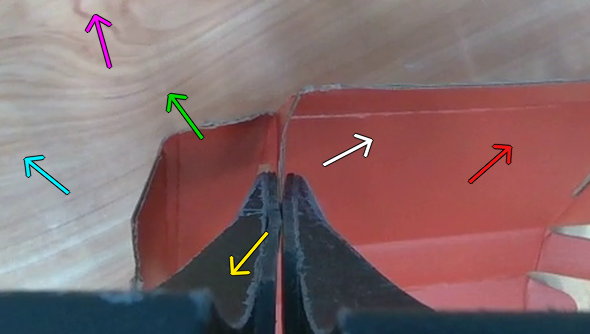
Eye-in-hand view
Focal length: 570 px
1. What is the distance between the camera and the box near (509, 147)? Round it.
17 centimeters
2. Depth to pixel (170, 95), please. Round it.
21 centimeters
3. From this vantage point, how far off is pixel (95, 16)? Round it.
20 centimeters
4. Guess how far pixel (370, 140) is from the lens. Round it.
15 centimeters
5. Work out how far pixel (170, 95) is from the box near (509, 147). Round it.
12 centimeters
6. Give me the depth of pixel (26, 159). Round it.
20 centimeters
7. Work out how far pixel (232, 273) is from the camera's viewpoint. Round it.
9 centimeters
